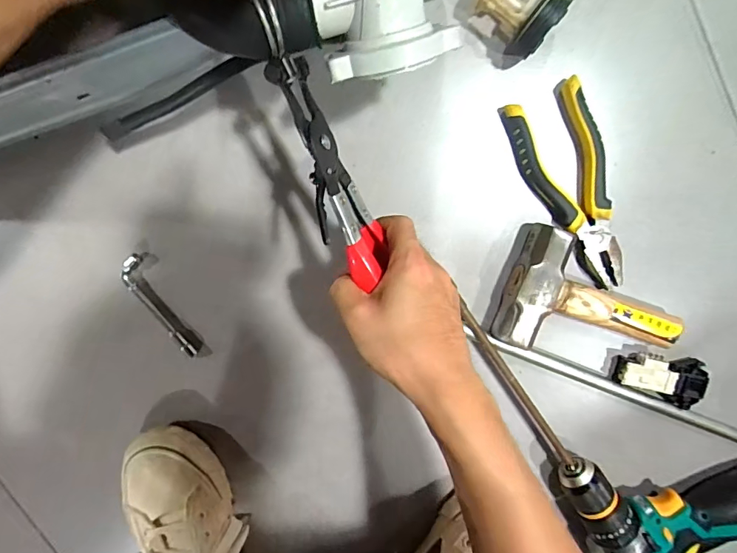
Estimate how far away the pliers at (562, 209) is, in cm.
40.6
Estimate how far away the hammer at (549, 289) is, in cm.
41.3
